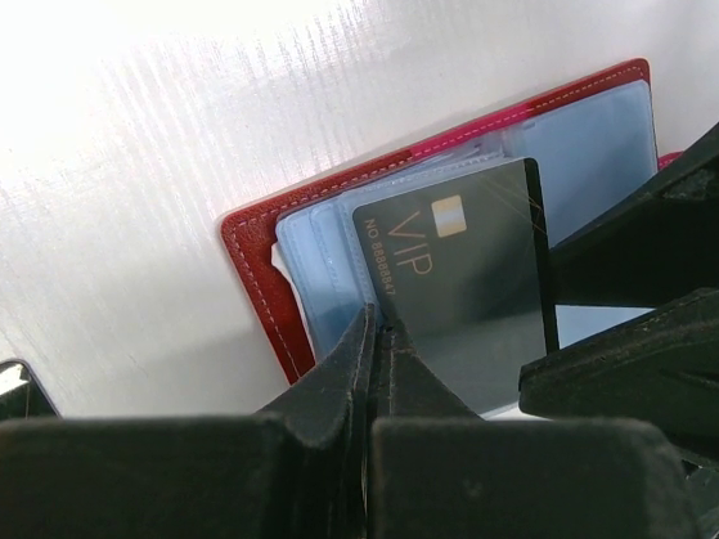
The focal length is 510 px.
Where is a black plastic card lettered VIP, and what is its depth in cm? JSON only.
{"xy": [454, 248], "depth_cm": 14.9}
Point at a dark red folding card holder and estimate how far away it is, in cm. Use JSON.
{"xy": [248, 228], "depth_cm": 13.7}
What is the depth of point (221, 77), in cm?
12.5
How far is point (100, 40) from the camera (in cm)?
11.2
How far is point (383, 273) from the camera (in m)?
0.147
